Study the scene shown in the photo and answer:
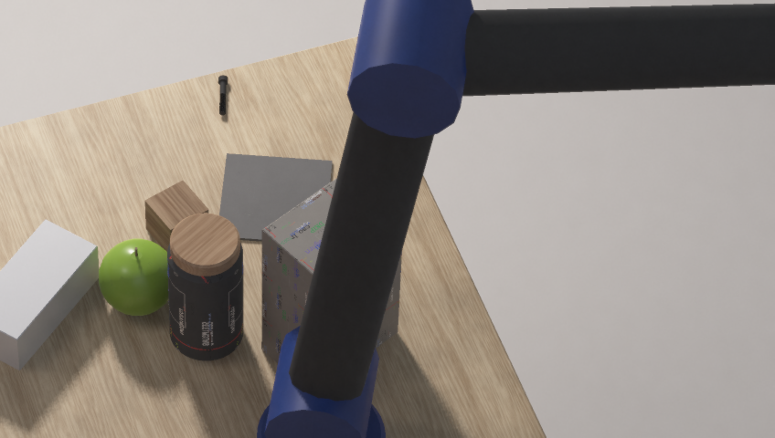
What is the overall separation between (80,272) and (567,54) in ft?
2.11

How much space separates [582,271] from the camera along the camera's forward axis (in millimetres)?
4052

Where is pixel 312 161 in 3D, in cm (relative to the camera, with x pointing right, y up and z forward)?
(-7.0, 5.4, 335.4)

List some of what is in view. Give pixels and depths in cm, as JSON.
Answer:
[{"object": "box", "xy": [42, 288], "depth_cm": 319.8}, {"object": "tile", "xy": [267, 189], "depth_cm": 333.2}]

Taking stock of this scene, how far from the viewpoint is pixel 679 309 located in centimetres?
402.2

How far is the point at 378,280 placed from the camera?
2.90 meters

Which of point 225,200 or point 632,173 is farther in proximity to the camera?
point 632,173

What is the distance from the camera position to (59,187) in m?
3.33

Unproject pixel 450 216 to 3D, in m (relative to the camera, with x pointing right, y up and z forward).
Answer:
(0.071, 0.003, 4.095)

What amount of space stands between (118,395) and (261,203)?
249mm

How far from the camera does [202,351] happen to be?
3194mm

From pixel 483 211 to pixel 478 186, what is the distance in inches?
1.43

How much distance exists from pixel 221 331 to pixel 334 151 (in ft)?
0.88

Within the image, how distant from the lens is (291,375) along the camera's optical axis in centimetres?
304.4

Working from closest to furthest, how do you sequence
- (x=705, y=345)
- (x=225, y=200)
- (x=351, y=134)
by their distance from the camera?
(x=351, y=134), (x=225, y=200), (x=705, y=345)

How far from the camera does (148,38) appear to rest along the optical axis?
424.7cm

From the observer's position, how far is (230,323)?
3176 millimetres

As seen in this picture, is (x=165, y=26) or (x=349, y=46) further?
(x=165, y=26)
